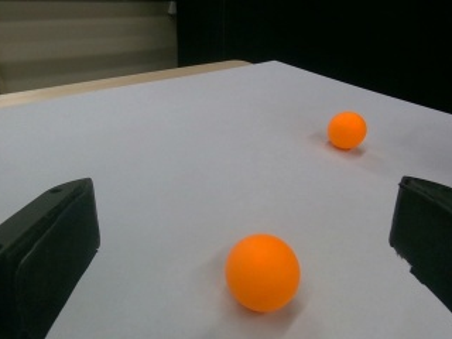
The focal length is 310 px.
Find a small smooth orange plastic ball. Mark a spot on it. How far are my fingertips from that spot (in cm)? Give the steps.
Where the fingertips would meet: at (239, 189), depth ≈ 11.4 cm
Small smooth orange plastic ball: at (262, 263), depth ≈ 15.3 cm
Ahead = object depth - fingertip depth = 15.3 - 11.4 = 3.9 cm
Right of the fingertips ≈ 1.5 cm
Down from the fingertips ≈ 3.9 cm
Distance = √(ahead² + right² + down²) = √(3.9² + 1.5² + 3.9²) = 5.7 cm
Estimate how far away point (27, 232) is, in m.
0.060
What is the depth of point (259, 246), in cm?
15.9
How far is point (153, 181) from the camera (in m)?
0.258
